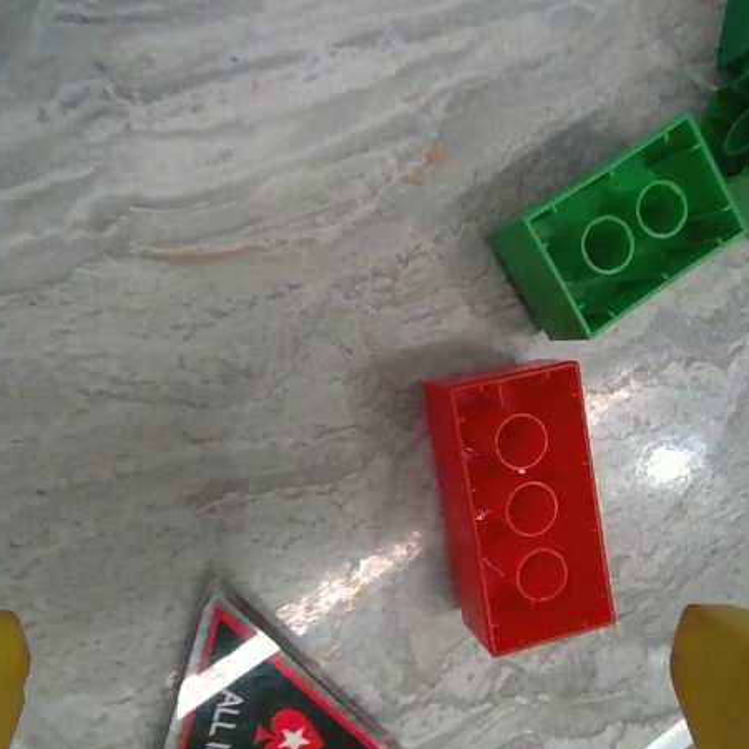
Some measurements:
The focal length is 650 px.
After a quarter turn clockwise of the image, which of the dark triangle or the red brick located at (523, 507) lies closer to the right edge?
The red brick

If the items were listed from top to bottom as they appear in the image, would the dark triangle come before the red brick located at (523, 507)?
No

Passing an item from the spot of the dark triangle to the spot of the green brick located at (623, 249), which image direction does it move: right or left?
Right

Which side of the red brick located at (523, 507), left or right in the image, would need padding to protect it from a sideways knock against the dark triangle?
Left

